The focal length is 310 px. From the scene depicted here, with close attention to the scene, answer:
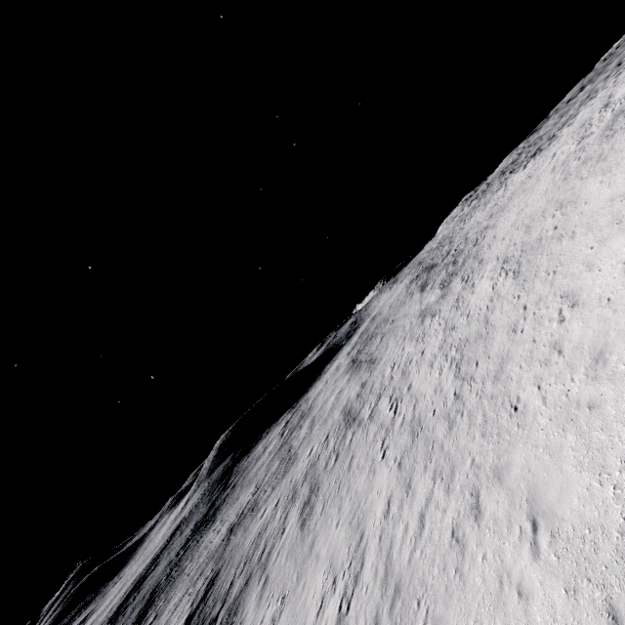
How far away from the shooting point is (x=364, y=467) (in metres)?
18.8

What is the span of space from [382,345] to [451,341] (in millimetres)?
18391

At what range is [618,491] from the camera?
5707 millimetres

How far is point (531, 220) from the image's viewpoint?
1856cm

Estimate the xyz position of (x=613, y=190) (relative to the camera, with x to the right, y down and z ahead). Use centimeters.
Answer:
(1118, -451, 1159)

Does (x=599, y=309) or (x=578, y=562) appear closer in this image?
(x=578, y=562)

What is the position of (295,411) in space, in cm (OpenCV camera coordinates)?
(-343, 1988, 6269)

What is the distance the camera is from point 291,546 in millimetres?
21469

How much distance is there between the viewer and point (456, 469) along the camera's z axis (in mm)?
10852

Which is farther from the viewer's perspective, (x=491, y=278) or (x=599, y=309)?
(x=491, y=278)

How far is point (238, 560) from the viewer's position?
28969 mm

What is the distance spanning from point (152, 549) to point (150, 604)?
3512cm

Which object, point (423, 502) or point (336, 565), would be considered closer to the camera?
point (423, 502)

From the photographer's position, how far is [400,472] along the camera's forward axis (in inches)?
572

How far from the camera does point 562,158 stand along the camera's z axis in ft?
70.0

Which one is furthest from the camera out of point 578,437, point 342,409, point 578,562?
point 342,409

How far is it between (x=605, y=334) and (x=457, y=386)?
705cm

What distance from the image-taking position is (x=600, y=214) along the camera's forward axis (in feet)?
37.9

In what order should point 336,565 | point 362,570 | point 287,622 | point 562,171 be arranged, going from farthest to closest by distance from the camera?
1. point 562,171
2. point 287,622
3. point 336,565
4. point 362,570

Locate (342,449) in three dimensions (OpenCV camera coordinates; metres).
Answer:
(2.35, 10.81, 24.62)

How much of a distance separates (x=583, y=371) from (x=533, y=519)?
12.5 ft

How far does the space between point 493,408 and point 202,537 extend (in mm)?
51993

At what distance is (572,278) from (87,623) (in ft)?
361
